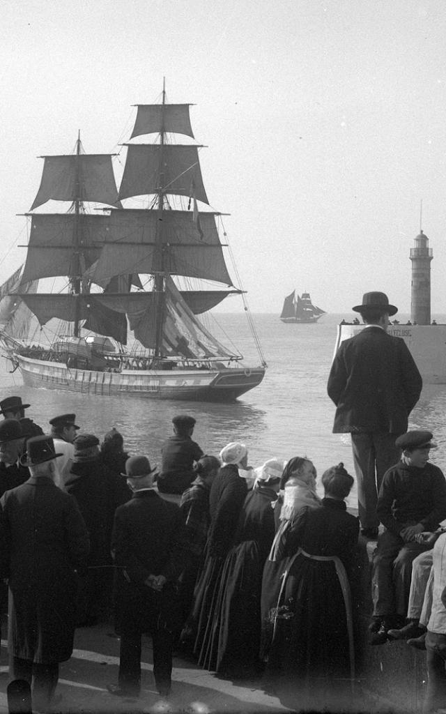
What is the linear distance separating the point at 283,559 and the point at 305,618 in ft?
1.08

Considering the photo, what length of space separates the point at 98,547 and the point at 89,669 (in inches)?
33.2

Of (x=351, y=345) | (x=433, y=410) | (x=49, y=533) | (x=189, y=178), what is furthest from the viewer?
(x=189, y=178)

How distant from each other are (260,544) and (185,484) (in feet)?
3.82

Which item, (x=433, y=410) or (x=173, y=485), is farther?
(x=433, y=410)

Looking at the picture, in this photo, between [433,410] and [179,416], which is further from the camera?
[433,410]

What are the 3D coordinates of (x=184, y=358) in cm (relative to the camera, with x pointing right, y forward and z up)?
(-269, 5747, -12)

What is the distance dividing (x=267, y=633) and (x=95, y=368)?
189 feet

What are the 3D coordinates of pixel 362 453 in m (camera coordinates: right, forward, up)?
(0.86, 5.11, -0.60)

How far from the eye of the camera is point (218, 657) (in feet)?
15.8

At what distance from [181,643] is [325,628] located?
3.71ft

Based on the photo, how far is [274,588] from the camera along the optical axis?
15.0 ft

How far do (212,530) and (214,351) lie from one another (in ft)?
173

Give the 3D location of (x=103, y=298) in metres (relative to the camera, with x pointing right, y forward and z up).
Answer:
(-8.65, 59.75, 4.26)

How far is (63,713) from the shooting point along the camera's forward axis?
4.25m

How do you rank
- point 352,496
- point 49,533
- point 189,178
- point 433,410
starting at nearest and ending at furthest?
point 49,533, point 352,496, point 433,410, point 189,178

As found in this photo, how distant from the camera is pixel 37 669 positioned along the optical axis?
14.2 feet

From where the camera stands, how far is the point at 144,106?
63031 millimetres

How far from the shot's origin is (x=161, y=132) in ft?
204

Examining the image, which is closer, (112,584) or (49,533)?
(49,533)

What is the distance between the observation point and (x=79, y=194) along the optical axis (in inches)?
2489

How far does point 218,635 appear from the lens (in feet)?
16.0

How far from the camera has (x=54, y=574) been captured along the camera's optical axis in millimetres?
4316
